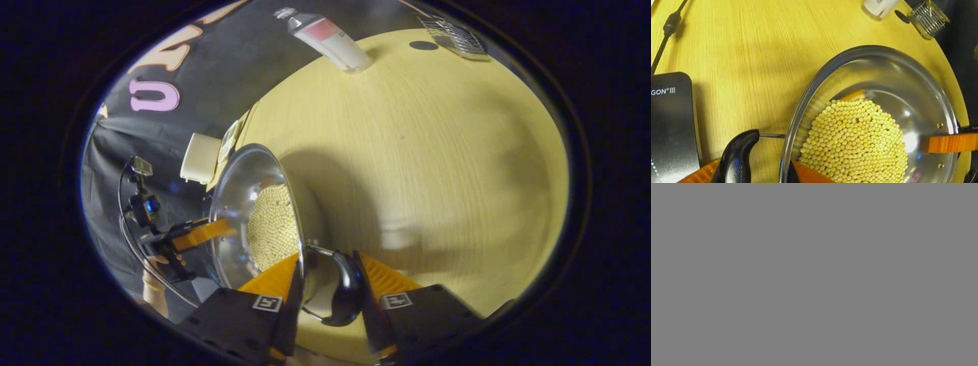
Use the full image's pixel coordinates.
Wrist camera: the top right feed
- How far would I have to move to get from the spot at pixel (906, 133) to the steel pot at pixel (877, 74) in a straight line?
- 11.3 cm
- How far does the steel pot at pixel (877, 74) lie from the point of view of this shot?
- 21.8 cm
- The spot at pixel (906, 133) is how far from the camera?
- 24.5 cm
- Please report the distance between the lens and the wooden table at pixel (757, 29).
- 24.7 cm
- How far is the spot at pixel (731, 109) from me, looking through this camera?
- 18.7 cm
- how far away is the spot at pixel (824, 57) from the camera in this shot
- 27.1 cm
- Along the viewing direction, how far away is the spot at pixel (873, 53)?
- 18.8 cm
